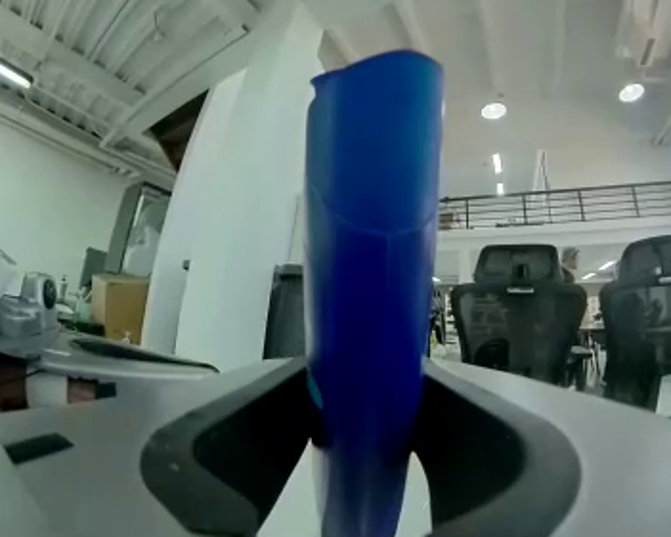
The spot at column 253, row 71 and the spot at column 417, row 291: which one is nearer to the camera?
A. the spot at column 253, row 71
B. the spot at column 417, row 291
B
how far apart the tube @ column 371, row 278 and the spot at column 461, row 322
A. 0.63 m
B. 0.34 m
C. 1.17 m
C
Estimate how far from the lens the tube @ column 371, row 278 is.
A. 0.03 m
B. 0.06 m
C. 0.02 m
B
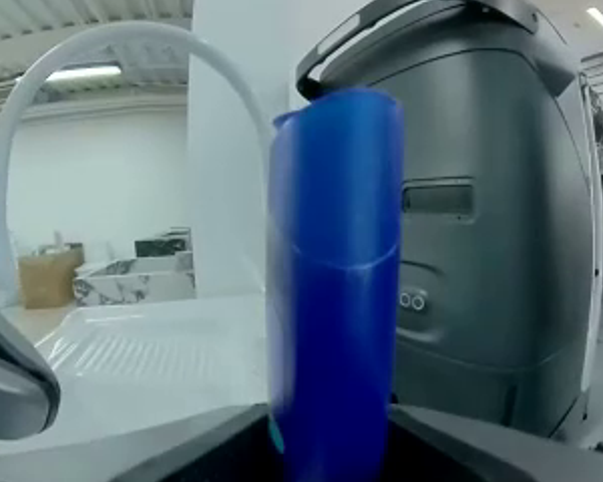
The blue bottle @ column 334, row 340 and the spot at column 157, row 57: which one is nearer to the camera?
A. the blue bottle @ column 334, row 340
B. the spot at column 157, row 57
A
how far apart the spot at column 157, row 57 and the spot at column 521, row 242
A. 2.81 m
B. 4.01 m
B
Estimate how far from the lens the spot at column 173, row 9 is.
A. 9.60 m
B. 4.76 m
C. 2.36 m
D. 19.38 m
C
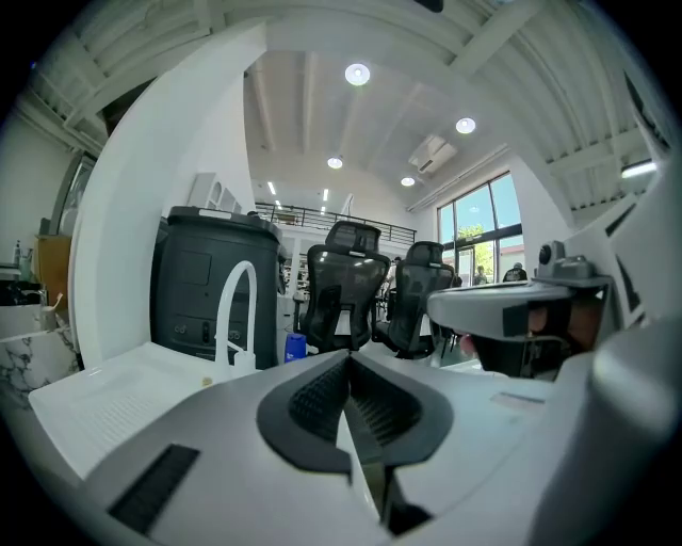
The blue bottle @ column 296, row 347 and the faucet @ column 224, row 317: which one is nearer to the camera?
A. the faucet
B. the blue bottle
A
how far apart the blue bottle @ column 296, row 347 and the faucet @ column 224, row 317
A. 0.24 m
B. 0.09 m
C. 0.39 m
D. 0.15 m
A
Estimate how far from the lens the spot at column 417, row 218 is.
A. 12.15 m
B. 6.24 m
B
